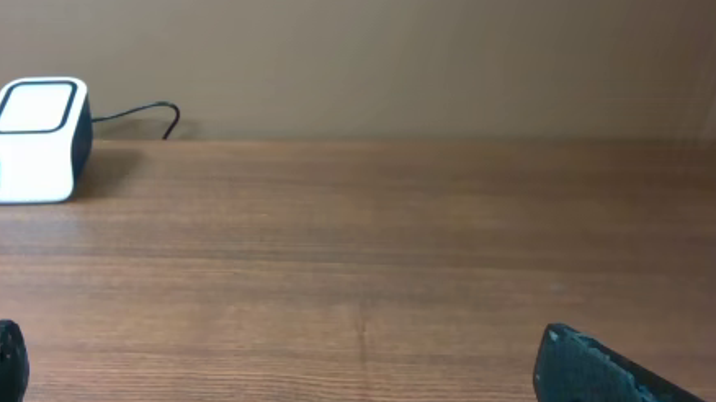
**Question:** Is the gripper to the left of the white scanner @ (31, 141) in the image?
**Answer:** No.

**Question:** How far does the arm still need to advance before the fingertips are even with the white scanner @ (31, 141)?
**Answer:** 36.9 cm.

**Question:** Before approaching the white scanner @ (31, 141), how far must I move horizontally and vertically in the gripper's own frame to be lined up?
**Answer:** Left 22.9 cm, then down 11.8 cm.

